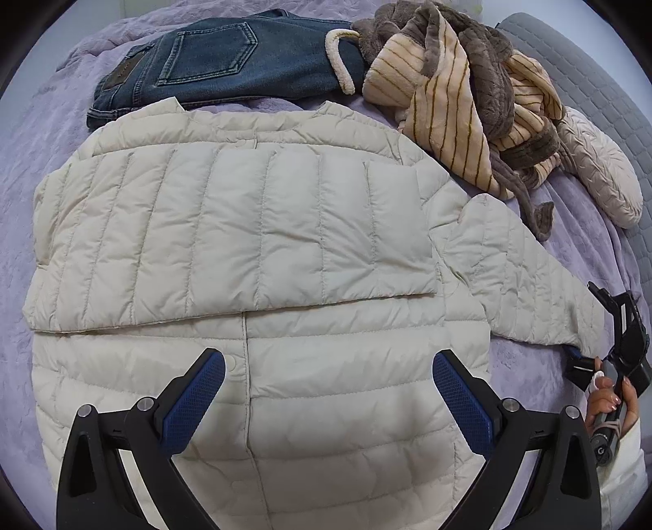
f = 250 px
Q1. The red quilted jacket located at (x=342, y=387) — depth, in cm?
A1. Not in the image.

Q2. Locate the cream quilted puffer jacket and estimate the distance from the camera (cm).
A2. (x=261, y=253), 15.6 cm

